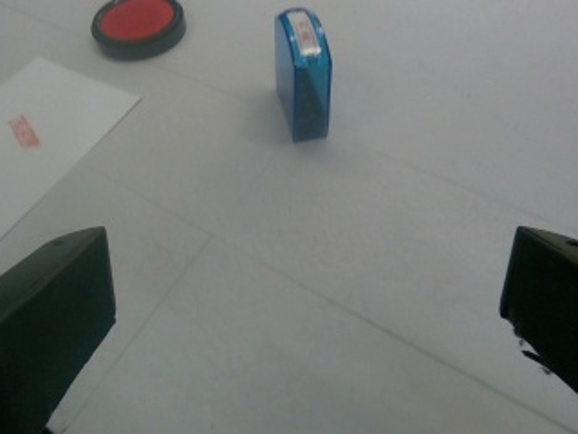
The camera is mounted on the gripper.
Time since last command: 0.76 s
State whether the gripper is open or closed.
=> Open
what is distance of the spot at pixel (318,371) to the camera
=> Maybe 6.6 in.
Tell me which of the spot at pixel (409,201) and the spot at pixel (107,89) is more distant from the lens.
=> Farther: the spot at pixel (107,89)
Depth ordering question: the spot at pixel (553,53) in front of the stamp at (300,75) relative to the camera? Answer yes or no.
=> No
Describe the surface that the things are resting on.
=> They are on a flat, whitish surface with thin seam-like lines across it.
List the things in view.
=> A translucent blue stamp, a round red ink pad with a dark rim, and a sheet of white paper with a red mark are in view.
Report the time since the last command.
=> 0.76 s
